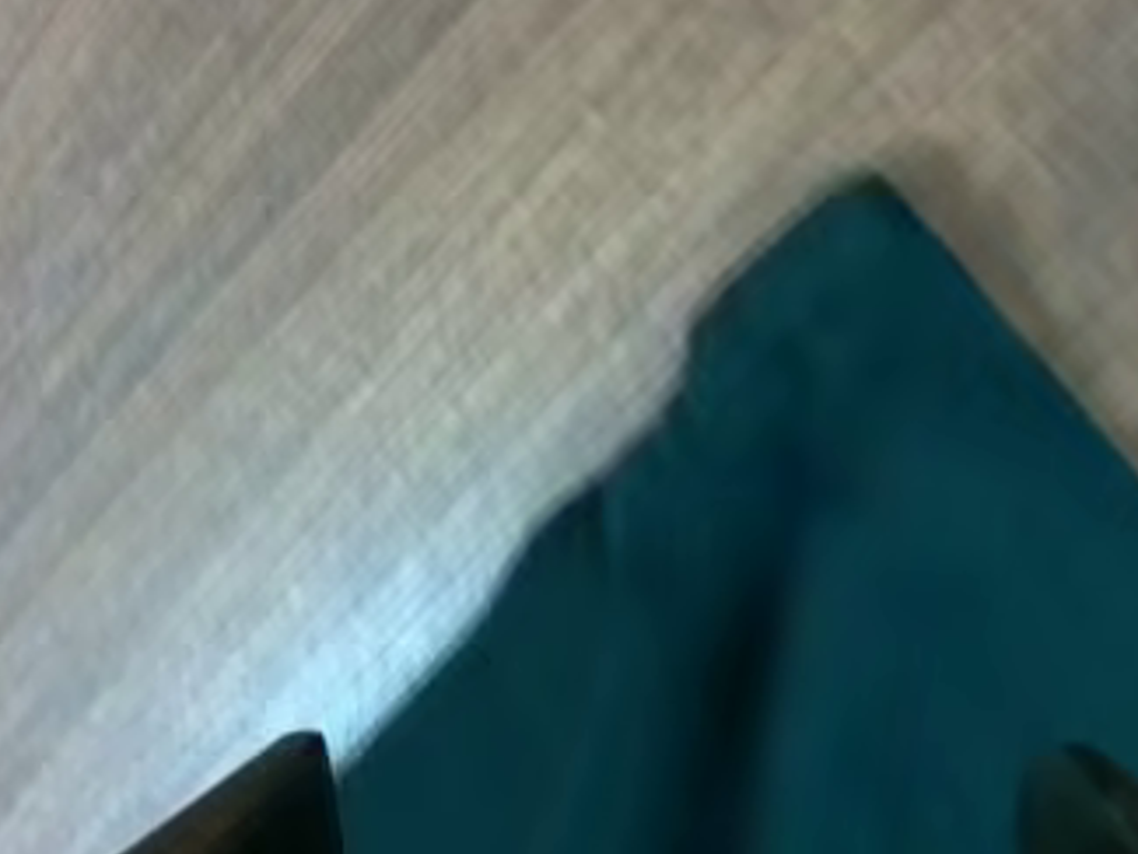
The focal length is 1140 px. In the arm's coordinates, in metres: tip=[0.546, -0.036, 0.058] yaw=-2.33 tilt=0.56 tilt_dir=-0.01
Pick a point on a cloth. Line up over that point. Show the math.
Cloth: pixel (873, 589)
Going straight down, the gripper lands at: (894, 615)
Gap right in the image ≈ -0.003 m
Gap up in the image ≈ 0.004 m
Image right, in the arm's axes = (cos(yaw), sin(yaw)) = (cos(-2.33), sin(-2.33)) = (-0.688, -0.725)
Image up, in the arm's axes = (-sin(yaw), cos(yaw)) = (0.725, -0.688)
Move = gap right · image right + gap up · image up = -0.003 · (-0.688, -0.725) + 0.004 · (0.725, -0.688) = (0.005, -0.001) m
Goal = tip + move = (0.546, -0.036) + (0.005, -0.001) = (0.551, -0.037) m
Length of the move = √(0.005² + (-0.001)²) = 0.005 m
Lined up already (within 0.02 m)? 0.005 < 0.02, so yes
